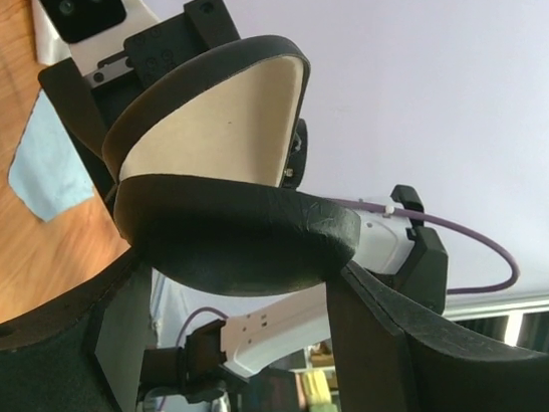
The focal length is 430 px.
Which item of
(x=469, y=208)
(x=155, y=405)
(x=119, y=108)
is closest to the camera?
(x=119, y=108)

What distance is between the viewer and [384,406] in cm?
8.4

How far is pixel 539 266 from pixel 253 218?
1.007m

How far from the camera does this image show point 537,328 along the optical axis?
344.5 cm

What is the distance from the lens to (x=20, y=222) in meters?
0.356

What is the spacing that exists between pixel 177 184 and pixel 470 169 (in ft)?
2.631

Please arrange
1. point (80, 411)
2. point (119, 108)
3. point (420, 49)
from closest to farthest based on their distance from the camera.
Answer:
point (80, 411), point (119, 108), point (420, 49)

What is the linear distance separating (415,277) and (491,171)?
0.500 metres

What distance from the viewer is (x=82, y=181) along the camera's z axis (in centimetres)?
48.5

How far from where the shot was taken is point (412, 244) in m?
0.402

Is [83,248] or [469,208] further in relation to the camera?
[469,208]

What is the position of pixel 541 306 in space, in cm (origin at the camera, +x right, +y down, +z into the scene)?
(57.5, 21.8, 97.1)

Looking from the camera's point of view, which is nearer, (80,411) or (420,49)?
(80,411)

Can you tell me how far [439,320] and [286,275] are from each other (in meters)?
0.040

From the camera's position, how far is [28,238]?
365mm

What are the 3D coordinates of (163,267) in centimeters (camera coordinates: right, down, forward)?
(-3.1, 1.7, 11.9)

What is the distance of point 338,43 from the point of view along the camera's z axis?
68.3cm

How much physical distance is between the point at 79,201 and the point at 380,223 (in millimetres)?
325

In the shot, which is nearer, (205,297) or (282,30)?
(282,30)

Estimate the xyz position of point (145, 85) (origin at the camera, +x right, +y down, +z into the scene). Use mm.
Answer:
(-74, -68, 241)

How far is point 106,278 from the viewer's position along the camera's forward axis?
0.106 m

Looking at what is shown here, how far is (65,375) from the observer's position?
66 millimetres

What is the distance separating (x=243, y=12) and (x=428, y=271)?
468mm
